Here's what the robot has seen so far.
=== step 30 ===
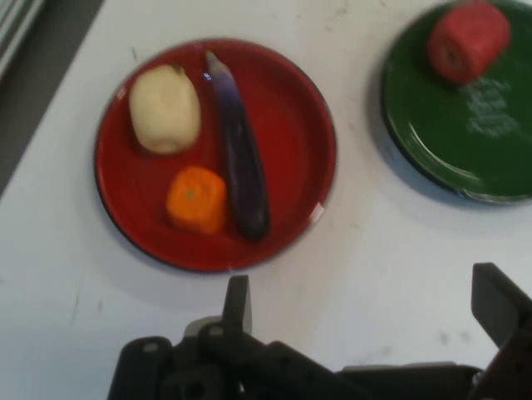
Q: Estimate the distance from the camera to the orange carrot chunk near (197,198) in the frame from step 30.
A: About 18.7 inches
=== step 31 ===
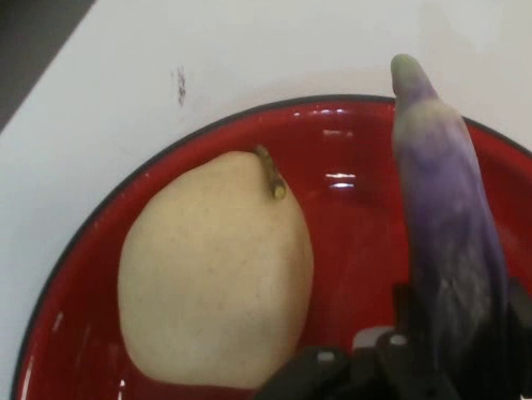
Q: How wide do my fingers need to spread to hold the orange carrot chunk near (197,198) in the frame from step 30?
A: About 2.2 inches
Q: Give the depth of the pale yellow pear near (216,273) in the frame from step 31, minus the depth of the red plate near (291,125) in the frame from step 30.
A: -12.6 inches
